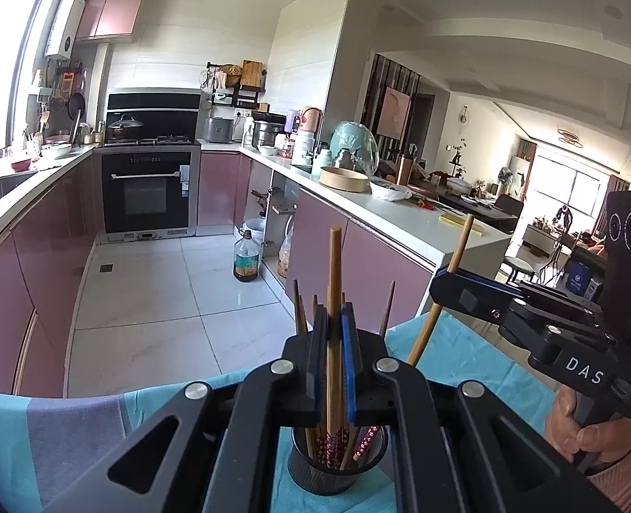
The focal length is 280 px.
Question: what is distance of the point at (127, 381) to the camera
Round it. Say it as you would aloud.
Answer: ninety-five centimetres

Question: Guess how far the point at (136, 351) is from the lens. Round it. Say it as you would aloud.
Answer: one hundred twelve centimetres

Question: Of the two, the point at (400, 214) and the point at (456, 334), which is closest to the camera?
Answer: the point at (456, 334)

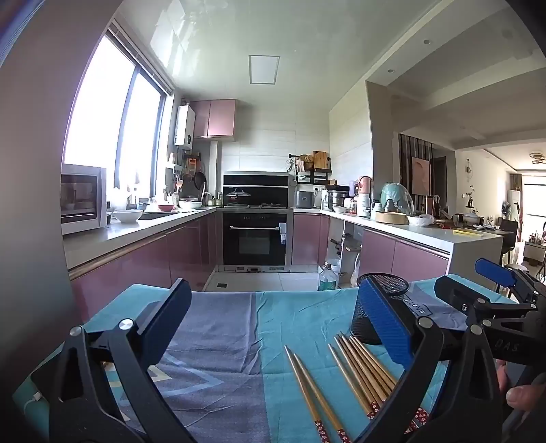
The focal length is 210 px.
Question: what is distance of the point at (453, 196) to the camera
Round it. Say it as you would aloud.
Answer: three hundred thirty-one centimetres

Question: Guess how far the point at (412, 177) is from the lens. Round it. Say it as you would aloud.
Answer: three hundred twenty-one centimetres

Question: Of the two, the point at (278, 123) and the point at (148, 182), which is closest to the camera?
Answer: the point at (148, 182)

